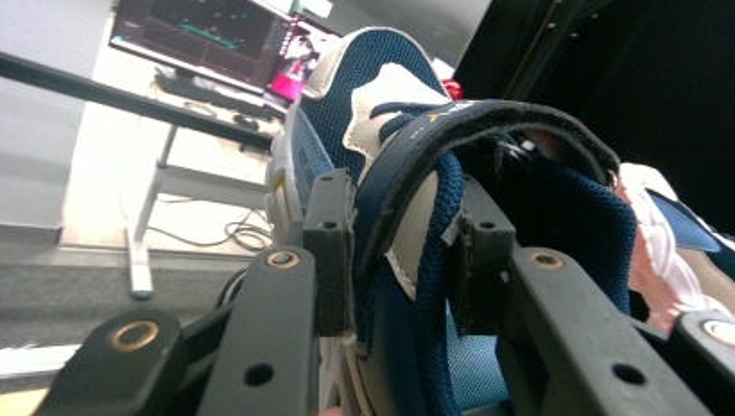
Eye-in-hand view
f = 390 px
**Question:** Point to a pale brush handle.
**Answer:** No pale brush handle in view, so I can't say.

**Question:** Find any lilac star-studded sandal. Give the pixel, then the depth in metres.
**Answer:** I can't see the lilac star-studded sandal here.

**Question:** Find a monitor. Give the pixel, then the depth in metres.
**Answer:** (203, 33), 1.43 meters

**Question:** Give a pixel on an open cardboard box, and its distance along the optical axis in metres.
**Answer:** I can't spot any open cardboard box.

